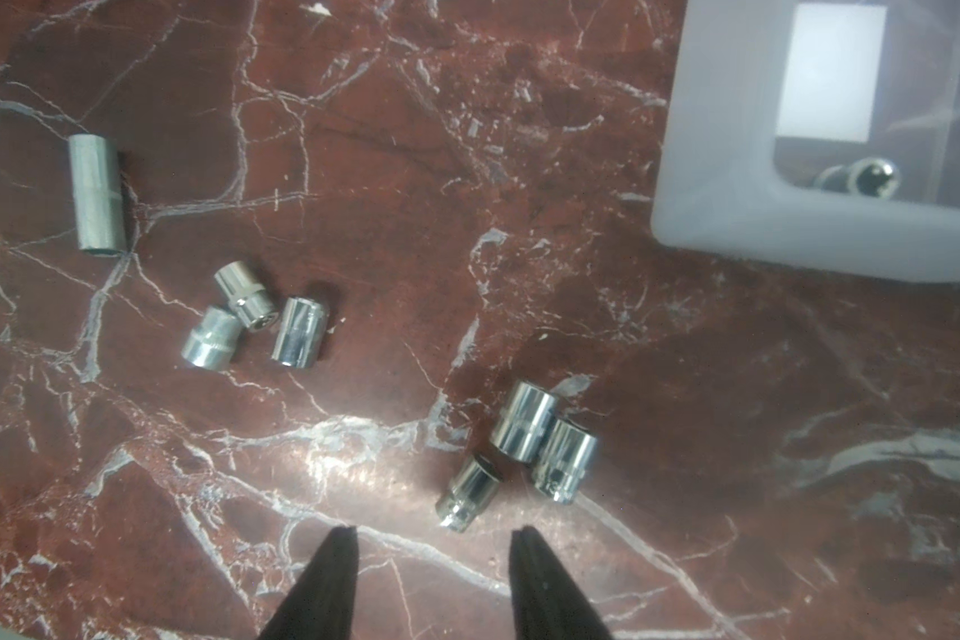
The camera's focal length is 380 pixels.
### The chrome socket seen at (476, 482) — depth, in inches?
5.5in

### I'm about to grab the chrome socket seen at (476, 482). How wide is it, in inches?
0.6in

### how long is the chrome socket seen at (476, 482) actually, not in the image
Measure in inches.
1.1in

